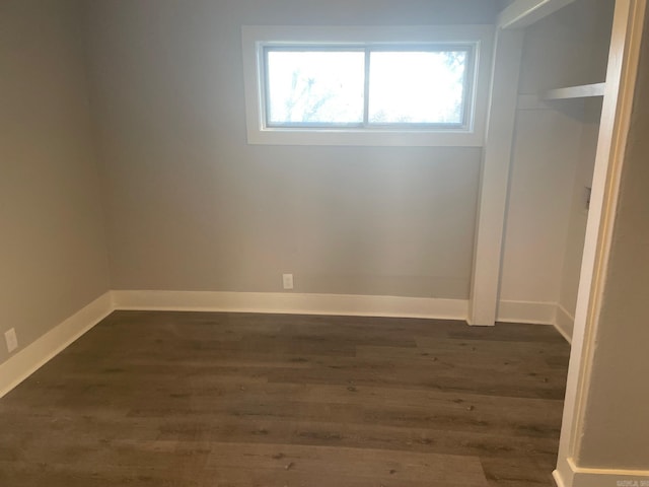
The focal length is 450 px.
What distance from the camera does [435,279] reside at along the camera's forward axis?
11.1 feet

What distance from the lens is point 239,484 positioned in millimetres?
1871

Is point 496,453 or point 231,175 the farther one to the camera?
point 231,175

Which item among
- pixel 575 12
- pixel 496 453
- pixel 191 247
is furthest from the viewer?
pixel 191 247

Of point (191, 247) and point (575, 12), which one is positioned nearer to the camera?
point (575, 12)

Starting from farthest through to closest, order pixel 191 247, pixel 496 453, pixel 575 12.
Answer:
pixel 191 247 → pixel 575 12 → pixel 496 453

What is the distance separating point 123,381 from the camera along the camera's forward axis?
2.60m

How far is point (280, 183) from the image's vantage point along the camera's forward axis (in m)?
3.28

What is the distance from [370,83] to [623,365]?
7.51 feet

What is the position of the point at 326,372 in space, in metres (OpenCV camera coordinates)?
(0.01, 0.77, 2.69)

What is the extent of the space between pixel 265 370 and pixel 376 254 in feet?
3.95

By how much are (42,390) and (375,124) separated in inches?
104

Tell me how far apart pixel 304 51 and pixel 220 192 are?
3.80 ft

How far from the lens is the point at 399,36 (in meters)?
2.97

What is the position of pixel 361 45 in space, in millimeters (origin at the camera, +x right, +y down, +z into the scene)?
(251, -1345, 3068)

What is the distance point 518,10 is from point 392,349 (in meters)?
2.11

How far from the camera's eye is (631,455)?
1.77 meters

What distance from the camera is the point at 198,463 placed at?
1.98 meters

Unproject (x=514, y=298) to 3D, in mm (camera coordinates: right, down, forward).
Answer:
(1403, 408, 3336)

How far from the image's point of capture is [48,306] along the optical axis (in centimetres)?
285

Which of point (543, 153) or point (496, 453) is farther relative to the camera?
point (543, 153)

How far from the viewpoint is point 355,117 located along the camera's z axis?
322 centimetres

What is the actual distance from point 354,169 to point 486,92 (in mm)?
1009
